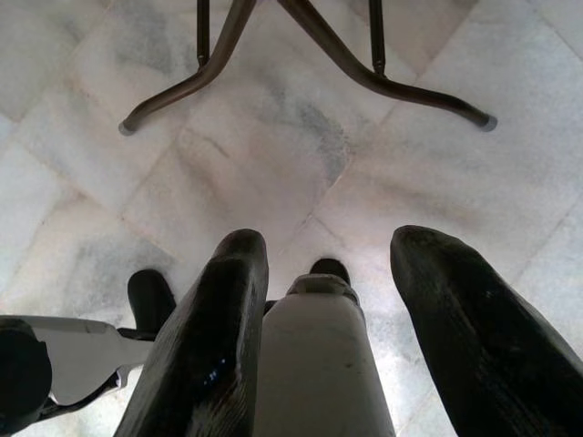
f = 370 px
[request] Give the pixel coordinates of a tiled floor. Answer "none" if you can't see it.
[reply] <273, 164>
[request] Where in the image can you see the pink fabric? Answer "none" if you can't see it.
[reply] none
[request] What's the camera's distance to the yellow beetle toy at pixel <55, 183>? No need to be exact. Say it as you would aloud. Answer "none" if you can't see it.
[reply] none
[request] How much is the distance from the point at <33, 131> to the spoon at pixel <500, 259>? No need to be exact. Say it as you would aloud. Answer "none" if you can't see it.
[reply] none
